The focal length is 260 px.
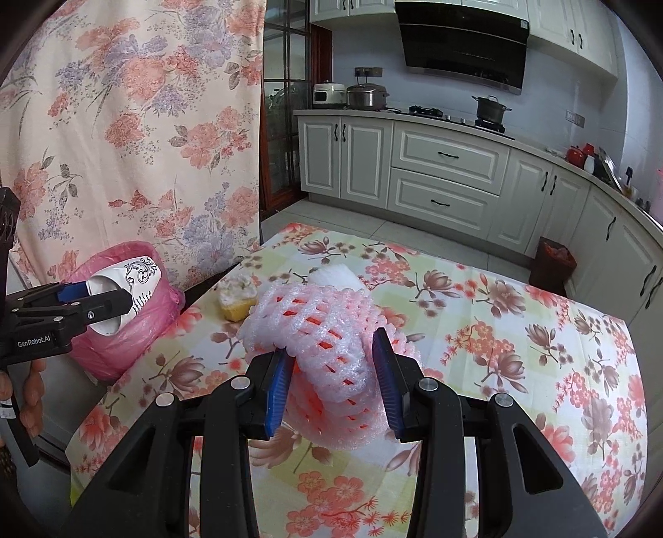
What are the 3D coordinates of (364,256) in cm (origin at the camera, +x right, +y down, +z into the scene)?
(5.4, -2.9, 43.3)

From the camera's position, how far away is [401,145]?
4.713 feet

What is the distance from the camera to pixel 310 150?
5.878 feet

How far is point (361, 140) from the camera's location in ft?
5.091

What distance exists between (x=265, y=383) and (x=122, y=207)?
0.539m

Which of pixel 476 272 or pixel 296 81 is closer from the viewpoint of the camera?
pixel 476 272

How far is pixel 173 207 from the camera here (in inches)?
18.97

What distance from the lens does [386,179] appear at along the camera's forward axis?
1628 millimetres

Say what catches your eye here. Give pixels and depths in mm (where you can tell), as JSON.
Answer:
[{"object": "pink foam net sleeve", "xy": [327, 331]}, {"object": "open floral tablecloth", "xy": [518, 373], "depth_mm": 242}]

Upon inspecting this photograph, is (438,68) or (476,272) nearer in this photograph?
(476,272)

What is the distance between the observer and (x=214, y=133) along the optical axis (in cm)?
50.2

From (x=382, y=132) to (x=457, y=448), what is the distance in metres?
1.718

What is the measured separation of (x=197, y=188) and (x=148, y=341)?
401mm

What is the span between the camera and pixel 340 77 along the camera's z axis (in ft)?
5.890

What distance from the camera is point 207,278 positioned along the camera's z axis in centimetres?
64.1

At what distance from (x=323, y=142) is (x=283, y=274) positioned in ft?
5.306

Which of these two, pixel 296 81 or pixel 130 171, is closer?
pixel 130 171

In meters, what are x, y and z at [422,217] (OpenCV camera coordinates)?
(0.605, -0.380, 1.640)
